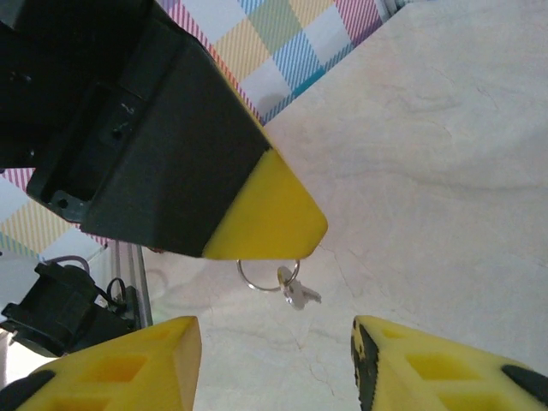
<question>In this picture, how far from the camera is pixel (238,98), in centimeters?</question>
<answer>From the lens, pixel (238,98) is about 8.4 centimetres away.</answer>
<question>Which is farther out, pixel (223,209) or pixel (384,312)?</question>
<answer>Ranking pixel (223,209) and pixel (384,312) by depth, the farther comes out as pixel (384,312).</answer>
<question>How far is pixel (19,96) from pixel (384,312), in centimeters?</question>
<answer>The estimated distance from pixel (384,312) to pixel (19,96) is 28.0 centimetres.</answer>
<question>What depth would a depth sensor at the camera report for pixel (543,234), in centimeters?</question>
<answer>Measured from the camera, pixel (543,234) is 25.2 centimetres away.</answer>
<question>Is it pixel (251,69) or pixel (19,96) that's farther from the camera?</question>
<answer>Of pixel (251,69) and pixel (19,96), the one farther from the camera is pixel (251,69).</answer>
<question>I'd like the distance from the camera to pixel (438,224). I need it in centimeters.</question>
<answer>In camera coordinates, pixel (438,224) has a depth of 30.5 centimetres.</answer>
